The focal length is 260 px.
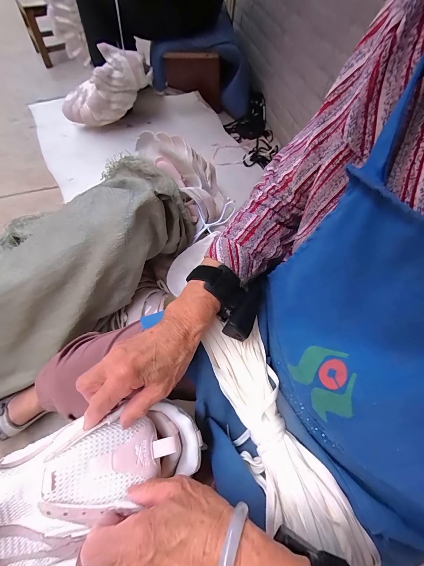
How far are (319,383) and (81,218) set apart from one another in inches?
19.02

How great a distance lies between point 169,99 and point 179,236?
1.063 meters

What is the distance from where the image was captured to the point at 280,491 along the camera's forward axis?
264 mm

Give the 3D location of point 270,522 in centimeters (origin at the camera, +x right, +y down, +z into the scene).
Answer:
(5.6, 22.8, 25.0)

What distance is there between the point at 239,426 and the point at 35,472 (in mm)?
225

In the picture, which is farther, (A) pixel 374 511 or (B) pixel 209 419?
(B) pixel 209 419

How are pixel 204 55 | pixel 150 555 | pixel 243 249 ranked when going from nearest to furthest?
pixel 150 555 < pixel 243 249 < pixel 204 55

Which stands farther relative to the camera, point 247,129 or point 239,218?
point 247,129

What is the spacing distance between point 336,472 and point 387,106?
0.332 metres

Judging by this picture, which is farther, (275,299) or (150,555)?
(275,299)

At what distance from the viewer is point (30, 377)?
570 millimetres

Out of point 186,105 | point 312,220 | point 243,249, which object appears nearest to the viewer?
point 312,220

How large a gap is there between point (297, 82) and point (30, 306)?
117.2 centimetres

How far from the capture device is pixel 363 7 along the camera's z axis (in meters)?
0.741

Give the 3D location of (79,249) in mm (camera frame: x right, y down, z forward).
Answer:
(-250, -63, 496)

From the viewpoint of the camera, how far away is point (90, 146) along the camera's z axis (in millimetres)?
1301

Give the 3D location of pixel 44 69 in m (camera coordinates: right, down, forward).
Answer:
(-1.156, -1.476, 1.813)

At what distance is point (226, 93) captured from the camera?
1.269 m

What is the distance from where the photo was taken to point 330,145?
9.17 inches

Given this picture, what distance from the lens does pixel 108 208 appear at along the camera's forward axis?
498mm

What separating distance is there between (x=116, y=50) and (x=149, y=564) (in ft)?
5.260

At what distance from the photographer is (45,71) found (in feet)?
5.924

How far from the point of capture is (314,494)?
0.258 m
